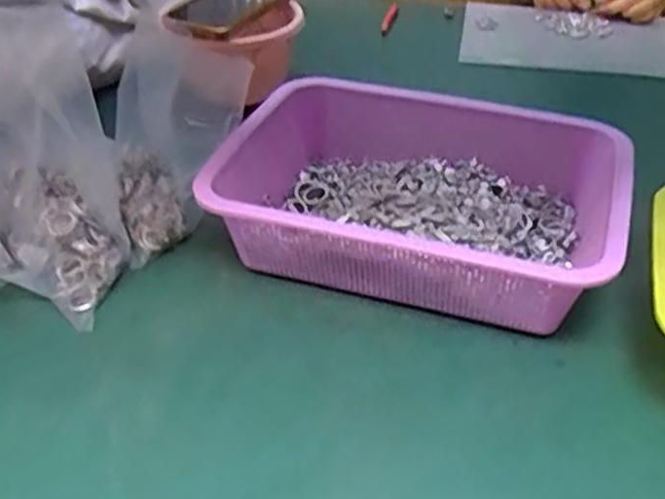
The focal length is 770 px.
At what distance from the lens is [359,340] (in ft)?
1.74

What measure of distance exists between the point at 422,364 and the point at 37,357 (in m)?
0.26

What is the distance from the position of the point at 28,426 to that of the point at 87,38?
1.454ft

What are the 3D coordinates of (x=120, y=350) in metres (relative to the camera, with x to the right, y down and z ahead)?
(-0.146, 0.069, 0.533)

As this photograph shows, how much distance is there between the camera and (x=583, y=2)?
3.369 feet

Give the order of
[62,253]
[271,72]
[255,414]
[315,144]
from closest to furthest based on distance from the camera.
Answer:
1. [255,414]
2. [62,253]
3. [315,144]
4. [271,72]

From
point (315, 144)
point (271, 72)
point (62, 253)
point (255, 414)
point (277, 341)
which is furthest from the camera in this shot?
point (271, 72)

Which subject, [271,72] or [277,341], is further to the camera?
[271,72]

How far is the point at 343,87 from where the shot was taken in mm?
670

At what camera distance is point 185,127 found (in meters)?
0.62

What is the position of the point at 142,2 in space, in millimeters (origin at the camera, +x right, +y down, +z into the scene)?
(-207, -269, 843)

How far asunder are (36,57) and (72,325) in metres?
0.31

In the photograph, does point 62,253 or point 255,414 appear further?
point 62,253

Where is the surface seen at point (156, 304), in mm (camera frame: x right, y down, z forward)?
(-128, 40, 563)

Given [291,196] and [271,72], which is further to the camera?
[271,72]

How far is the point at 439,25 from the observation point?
99.3cm

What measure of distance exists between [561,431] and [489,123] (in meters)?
0.31

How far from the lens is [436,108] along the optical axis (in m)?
0.69

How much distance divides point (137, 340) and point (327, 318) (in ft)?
0.44

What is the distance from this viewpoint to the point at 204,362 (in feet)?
1.68

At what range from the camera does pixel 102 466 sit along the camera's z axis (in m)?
0.46

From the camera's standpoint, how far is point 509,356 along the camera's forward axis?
52.8 cm

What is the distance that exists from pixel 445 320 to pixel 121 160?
0.30 meters
